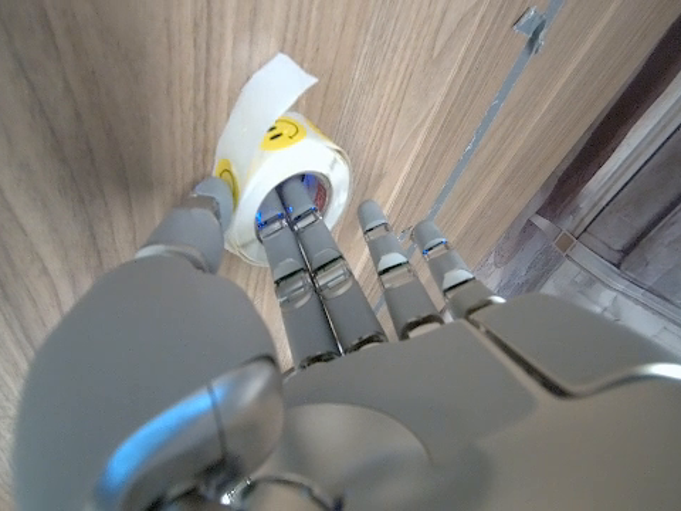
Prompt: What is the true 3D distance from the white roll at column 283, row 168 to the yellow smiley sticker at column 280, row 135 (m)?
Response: 0.013 m

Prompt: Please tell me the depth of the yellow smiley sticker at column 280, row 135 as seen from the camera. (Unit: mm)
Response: Maybe 135 mm.

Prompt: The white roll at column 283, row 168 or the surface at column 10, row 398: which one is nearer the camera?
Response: the white roll at column 283, row 168

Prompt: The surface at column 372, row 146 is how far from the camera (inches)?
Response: Close to 8.1 in.

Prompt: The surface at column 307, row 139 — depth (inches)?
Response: Looks like 5.4 in.

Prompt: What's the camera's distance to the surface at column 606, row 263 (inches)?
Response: I'd estimate 17.4 in.

